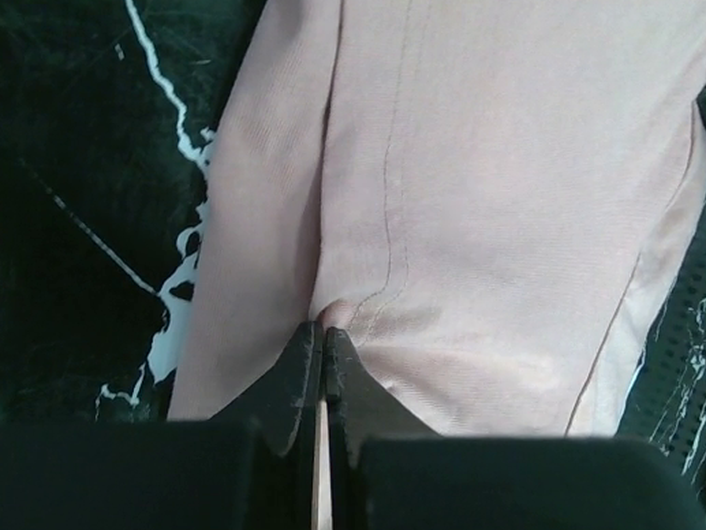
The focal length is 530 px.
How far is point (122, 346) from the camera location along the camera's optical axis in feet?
0.404

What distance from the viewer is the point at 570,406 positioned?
233 mm

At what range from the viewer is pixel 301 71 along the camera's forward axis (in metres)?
0.124

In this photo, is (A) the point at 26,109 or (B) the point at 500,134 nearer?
(A) the point at 26,109

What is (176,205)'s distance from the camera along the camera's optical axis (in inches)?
4.80

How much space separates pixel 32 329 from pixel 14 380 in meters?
0.012

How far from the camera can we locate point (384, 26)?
13.7cm

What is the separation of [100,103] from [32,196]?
0.076ft

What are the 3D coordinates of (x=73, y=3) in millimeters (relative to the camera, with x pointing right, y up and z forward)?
(-53, 50, 99)

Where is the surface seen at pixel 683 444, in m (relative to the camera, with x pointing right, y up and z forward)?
(0.237, -0.129, 0.386)

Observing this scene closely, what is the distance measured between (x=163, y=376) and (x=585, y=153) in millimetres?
163

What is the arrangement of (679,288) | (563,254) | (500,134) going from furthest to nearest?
(679,288) → (563,254) → (500,134)

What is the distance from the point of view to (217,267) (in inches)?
5.06

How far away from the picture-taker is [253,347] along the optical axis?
0.458ft

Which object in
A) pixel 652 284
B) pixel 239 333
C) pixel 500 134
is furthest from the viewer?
pixel 652 284

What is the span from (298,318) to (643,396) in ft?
0.856

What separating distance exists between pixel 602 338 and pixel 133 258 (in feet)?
0.648

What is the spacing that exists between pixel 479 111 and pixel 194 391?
0.115 metres

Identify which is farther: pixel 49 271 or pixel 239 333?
pixel 239 333

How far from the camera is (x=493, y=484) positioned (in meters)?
0.032

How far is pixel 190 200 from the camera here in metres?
0.123

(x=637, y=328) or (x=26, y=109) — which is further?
(x=637, y=328)

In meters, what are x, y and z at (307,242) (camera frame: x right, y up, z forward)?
(-0.012, 0.006, 0.141)
